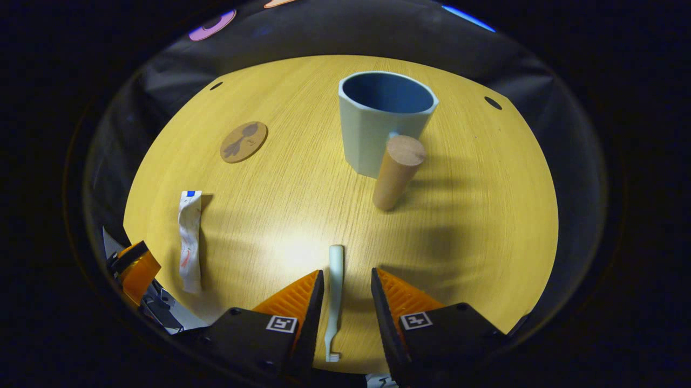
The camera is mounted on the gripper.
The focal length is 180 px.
Give the depth of pixel 253,91 relative to the camera. Use millimetres. Answer in JSON.

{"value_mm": 272}

Is pixel 408,171 set back farther from the camera than pixel 369,159? Answer in JSON.

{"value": false}

What is the true 3D distance from pixel 469,298 to pixel 369,159 in millimetres? Answer in JSON.

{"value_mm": 205}

Camera distance of pixel 327,288 in millimetres? Answer in JSON.

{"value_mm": 145}

Let me know whether pixel 331,152 is farther from the camera than 430 millimeters. Answer in JSON.

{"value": false}

